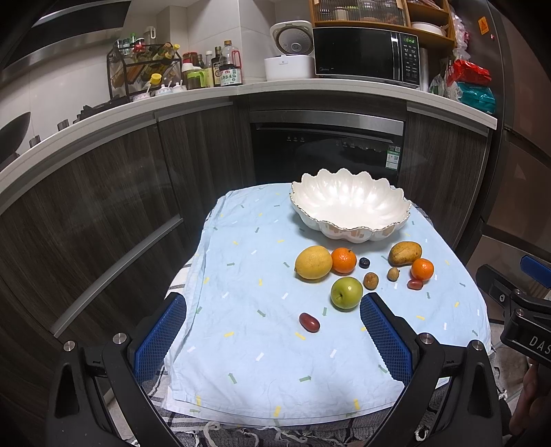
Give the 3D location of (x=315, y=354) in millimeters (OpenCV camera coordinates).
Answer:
(54, 157, 240)

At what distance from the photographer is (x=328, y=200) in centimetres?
54.2

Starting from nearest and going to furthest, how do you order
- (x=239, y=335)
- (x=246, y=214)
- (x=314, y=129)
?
(x=239, y=335), (x=246, y=214), (x=314, y=129)

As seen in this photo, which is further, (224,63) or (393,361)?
(224,63)

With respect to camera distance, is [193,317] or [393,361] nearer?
[393,361]

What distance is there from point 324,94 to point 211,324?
0.728 m

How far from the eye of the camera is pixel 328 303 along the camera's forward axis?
0.308 meters

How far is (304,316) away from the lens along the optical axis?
27.9 cm

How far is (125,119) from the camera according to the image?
38.5 centimetres

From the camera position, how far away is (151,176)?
0.522 meters

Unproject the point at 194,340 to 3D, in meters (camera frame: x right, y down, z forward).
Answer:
(-0.113, 0.153, 0.262)

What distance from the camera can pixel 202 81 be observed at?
2.448ft

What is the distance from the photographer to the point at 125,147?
416 mm

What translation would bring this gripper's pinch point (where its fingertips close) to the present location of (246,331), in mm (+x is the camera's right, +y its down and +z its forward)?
(-38, 104, 144)

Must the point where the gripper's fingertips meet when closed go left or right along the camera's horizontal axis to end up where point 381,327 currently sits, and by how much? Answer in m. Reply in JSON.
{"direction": "right", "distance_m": 0.049}

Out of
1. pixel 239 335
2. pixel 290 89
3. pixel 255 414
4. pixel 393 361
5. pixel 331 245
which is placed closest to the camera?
pixel 393 361

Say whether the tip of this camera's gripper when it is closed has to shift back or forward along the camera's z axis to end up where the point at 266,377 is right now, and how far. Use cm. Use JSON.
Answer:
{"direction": "forward", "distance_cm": 8.9}

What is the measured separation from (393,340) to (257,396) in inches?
8.33

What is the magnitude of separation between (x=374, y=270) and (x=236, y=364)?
11.02 inches

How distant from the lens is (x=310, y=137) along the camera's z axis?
71.1cm

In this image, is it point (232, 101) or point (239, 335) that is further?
point (232, 101)

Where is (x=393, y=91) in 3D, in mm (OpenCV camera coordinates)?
(359, -428, 450)

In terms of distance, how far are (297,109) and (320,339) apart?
721 millimetres

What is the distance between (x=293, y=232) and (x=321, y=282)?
0.146 meters

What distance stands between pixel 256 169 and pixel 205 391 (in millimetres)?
861

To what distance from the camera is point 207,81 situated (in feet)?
2.604

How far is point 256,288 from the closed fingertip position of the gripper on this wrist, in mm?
219
